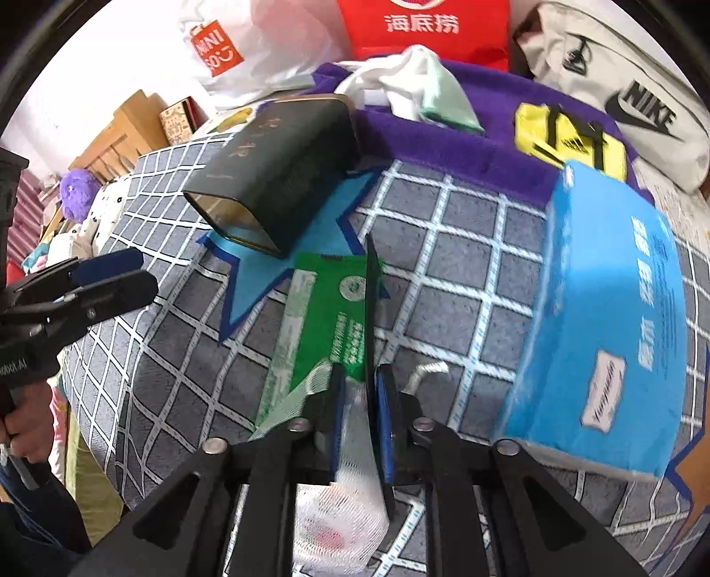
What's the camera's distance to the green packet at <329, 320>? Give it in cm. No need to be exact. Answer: 15 cm.
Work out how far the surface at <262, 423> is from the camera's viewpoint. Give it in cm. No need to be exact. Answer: 13 cm.
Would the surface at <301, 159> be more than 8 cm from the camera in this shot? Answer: Yes.
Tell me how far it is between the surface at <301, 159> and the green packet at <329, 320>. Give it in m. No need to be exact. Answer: 0.10 m.
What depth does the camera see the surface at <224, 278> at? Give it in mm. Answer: 185 mm.
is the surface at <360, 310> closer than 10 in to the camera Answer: Yes.
